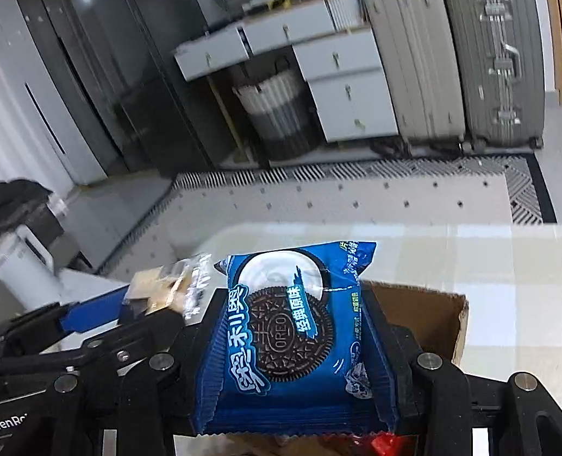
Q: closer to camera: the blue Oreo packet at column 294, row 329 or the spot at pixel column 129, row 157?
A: the blue Oreo packet at column 294, row 329
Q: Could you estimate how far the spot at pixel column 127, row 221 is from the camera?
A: 1.94 m
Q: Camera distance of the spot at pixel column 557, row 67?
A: 1.10 m
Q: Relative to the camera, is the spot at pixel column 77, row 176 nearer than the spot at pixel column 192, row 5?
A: no
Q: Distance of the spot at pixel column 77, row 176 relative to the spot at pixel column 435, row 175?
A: 3.06 m
